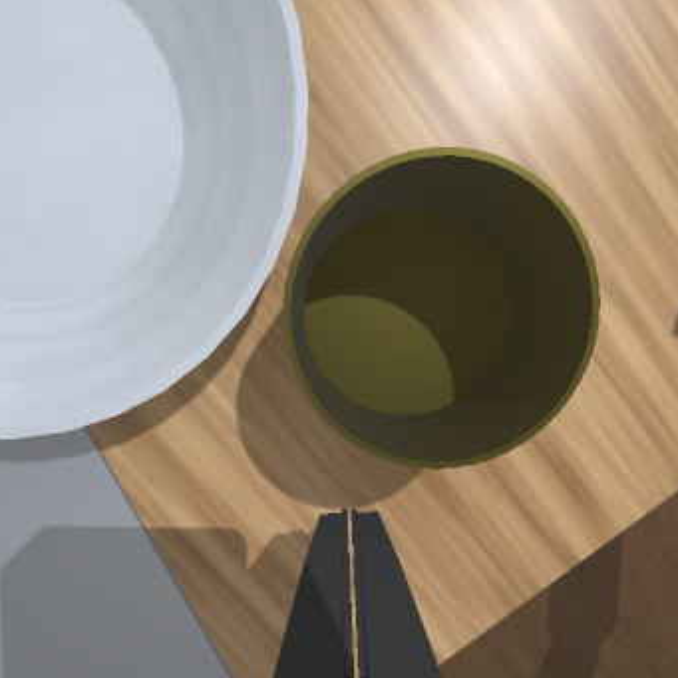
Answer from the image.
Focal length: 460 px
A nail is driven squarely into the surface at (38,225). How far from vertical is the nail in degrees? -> 0 deg.
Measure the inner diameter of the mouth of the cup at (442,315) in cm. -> 6.1 centimetres.
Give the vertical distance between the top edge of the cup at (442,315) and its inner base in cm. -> 4.4 centimetres.
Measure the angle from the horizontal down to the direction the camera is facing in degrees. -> 87 deg.
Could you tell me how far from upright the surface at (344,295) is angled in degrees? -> 90 deg.
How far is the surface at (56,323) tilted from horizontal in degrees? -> 26 deg.
